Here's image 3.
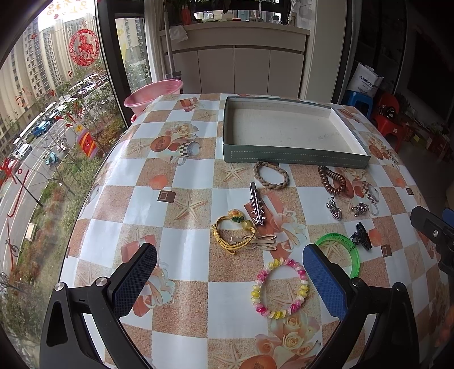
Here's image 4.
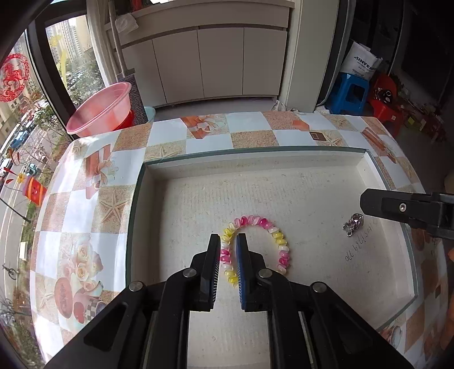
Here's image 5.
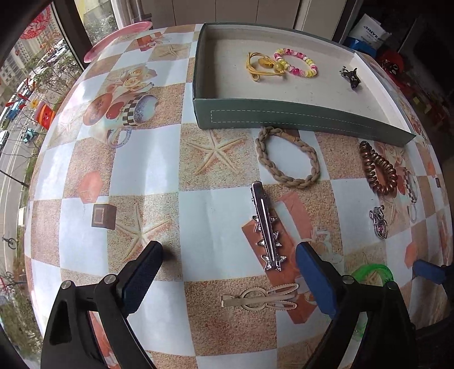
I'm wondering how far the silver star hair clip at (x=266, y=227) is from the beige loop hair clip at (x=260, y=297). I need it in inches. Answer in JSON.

{"estimate_in": 2.0}

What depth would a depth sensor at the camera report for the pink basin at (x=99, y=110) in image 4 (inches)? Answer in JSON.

{"estimate_in": 27.9}

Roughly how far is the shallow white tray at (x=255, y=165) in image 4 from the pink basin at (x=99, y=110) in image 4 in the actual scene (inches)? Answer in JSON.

{"estimate_in": 40.4}

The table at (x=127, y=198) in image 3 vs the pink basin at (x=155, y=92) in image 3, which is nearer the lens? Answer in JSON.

{"estimate": "table"}

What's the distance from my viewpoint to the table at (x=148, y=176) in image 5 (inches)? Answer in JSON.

{"estimate_in": 5.1}

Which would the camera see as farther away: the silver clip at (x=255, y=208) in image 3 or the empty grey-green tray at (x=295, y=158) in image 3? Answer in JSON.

{"estimate": "empty grey-green tray"}

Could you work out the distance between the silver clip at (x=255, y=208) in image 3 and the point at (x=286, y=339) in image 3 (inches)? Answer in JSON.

{"estimate_in": 6.6}

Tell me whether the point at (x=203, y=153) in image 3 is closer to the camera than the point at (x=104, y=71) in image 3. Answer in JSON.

{"estimate": true}

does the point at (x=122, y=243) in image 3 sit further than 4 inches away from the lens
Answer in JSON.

{"estimate": true}

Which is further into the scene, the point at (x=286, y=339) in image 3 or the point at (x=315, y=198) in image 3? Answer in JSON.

{"estimate": "point at (x=315, y=198) in image 3"}

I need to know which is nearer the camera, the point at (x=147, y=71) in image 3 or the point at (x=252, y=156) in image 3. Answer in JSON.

{"estimate": "point at (x=252, y=156) in image 3"}

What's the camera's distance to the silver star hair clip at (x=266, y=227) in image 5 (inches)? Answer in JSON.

{"estimate_in": 4.5}

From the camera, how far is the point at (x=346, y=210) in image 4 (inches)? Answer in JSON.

{"estimate_in": 6.8}

